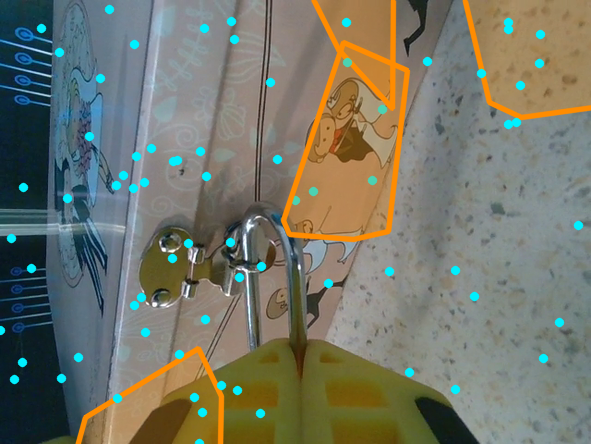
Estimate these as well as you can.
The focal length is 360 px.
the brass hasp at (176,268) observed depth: 92 mm
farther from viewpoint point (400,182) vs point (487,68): Point (400,182)
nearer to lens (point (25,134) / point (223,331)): Point (223,331)
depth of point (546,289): 92 mm
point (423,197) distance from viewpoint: 119 mm
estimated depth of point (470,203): 107 mm
